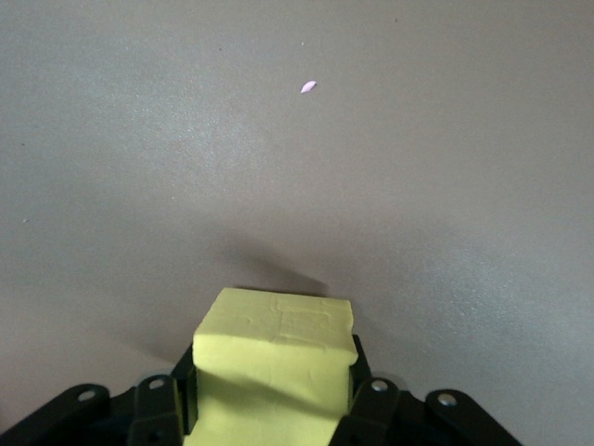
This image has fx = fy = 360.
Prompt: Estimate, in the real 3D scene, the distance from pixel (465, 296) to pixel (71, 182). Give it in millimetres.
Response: roughly 227 millimeters

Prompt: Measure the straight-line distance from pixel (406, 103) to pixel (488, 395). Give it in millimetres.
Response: roughly 174 millimeters

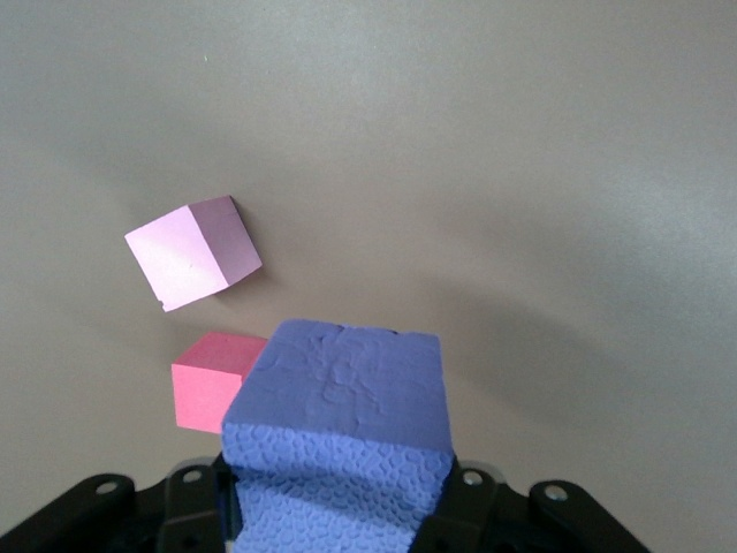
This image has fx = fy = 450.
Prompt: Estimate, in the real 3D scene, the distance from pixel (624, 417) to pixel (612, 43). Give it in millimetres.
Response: roughly 278 millimeters

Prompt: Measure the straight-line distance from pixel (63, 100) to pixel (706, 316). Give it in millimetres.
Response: roughly 524 millimeters

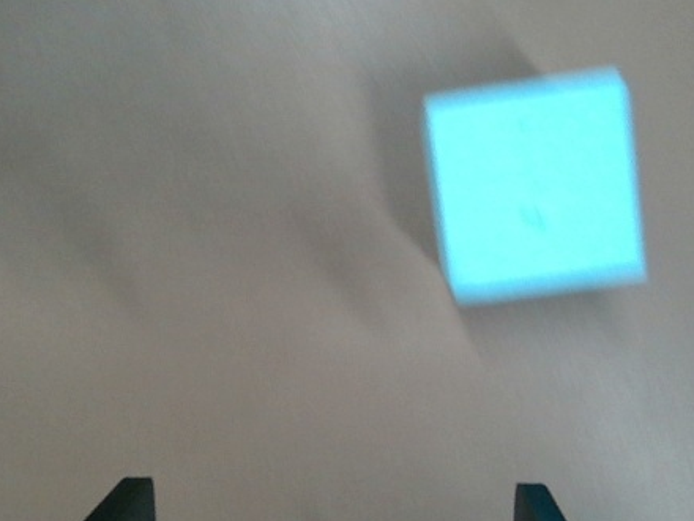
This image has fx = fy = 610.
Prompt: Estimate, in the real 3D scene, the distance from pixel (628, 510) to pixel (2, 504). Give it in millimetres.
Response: roughly 275 millimeters

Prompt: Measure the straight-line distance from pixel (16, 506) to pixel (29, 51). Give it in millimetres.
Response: roughly 197 millimeters

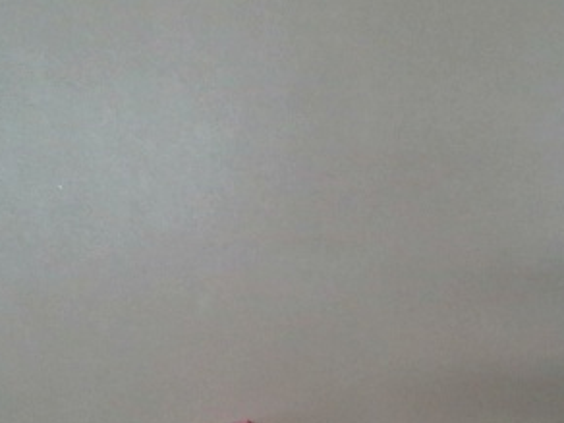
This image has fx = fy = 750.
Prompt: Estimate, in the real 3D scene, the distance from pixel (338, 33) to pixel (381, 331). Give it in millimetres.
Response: roughly 223 millimeters

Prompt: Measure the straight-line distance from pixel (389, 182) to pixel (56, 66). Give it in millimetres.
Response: roughly 263 millimeters

